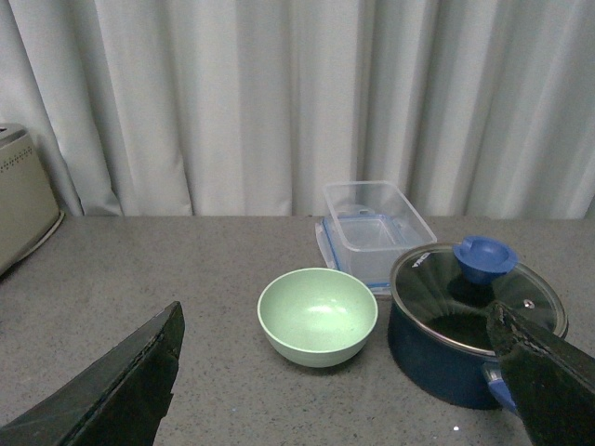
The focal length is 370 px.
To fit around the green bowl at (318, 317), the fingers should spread 13 cm.
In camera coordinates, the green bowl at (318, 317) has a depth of 46 cm.
